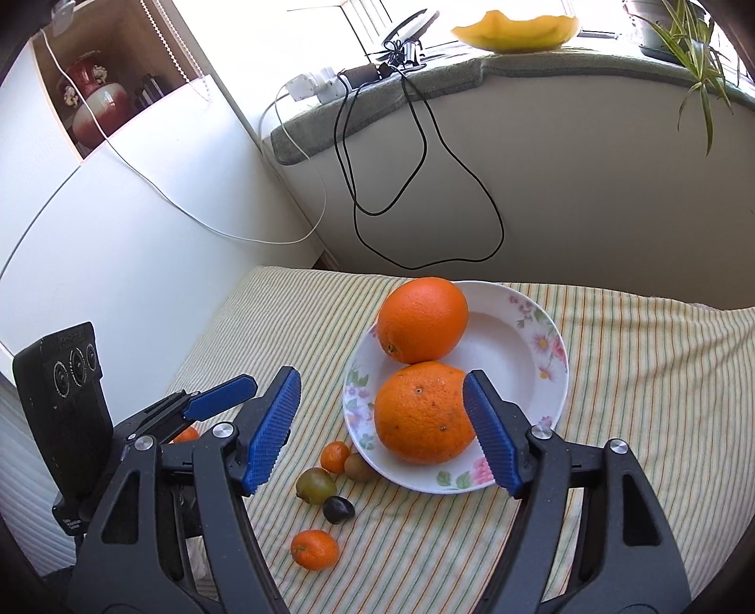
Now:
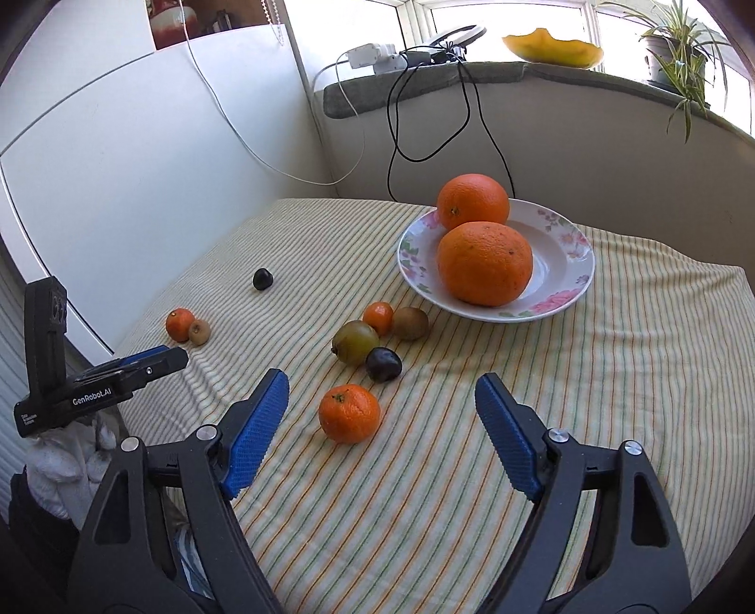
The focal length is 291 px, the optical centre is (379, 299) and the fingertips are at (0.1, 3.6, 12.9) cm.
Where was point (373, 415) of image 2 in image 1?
[333, 552]
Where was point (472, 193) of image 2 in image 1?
[406, 331]
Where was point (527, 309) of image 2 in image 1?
[470, 468]
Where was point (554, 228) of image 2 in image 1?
[528, 325]
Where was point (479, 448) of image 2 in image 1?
[416, 581]
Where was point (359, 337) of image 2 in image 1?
[316, 490]
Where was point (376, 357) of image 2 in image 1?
[332, 506]
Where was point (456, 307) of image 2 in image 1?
[395, 472]
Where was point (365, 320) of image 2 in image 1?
[322, 465]
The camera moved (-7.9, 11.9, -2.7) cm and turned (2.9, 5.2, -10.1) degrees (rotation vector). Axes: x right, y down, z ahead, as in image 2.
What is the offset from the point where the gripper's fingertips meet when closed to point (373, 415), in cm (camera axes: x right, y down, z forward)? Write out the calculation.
In image 1: (333, 552)
Lens distortion: too large to triangulate
Depth: about 15.9 cm
Right of the camera: about -0.3 cm
Down from the camera: about 6.8 cm
From the fingertips = (right, down, depth) - fingertips = (-0.3, 6.8, 15.9) - (0.1, 3.6, 12.9) = (-0.4, 3.2, 3.0) cm
Between the fingers? no
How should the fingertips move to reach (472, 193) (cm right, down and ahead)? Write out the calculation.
In image 1: (406, 331)
Lens distortion: small
Corrected for the turn = (406, 331) rotated by (-2.9, -5.2, 10.1) degrees = (372, 348)
Shift in y = 348 - 193 = 155 px
Pixels from centre = 348 - 299 = 49 px
Depth = (focal length * move down - pixels from centre * move ahead) / shift = (291 * 11.9 - 49 * (-2.7)) / 155 = (3462.9 - (-132.3)) / 155 = 3595.2 / 155 = 23.2 cm
Right of the camera: about 8.0 cm
Down from the camera: about -9.2 cm
From the fingertips = (right, down, depth) - fingertips = (8.0, -9.2, 23.2) - (0.1, 3.6, 12.9) = (7.9, -12.8, 10.3) cm
Between the fingers? no
